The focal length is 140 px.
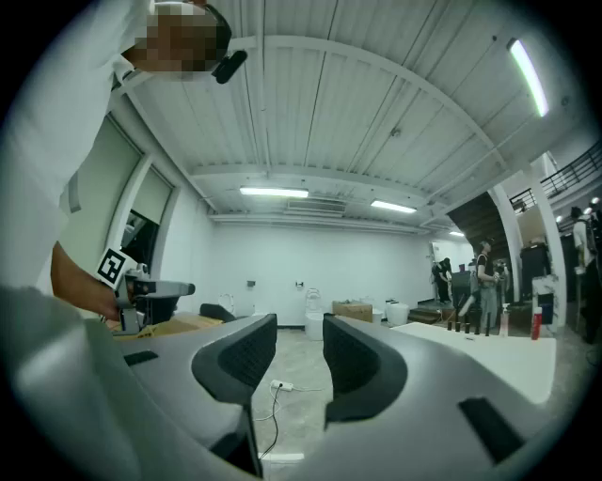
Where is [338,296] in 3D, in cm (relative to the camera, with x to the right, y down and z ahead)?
(91.7, 131.1, 332.2)

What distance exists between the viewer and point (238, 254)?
332.9 centimetres

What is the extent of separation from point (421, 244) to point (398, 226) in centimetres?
154.8

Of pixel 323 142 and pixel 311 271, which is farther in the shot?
pixel 311 271

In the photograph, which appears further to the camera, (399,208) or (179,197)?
(399,208)

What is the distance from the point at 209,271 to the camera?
311.1cm

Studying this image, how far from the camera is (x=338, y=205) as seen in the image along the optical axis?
2.934 m

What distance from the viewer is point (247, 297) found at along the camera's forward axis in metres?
3.103

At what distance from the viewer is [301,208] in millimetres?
3014

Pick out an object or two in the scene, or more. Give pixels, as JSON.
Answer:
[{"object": "power strip", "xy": [279, 385]}]

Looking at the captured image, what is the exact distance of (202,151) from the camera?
1733mm

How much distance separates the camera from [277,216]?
3.183 metres

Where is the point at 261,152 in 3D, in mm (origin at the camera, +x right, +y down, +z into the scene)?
(-596, -1361, 1886)

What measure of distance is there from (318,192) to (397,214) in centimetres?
239.8

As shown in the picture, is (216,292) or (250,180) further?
(216,292)

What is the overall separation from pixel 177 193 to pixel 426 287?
687.1 centimetres

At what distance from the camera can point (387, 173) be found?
2.140m

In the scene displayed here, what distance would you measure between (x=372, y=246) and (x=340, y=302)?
1.815m
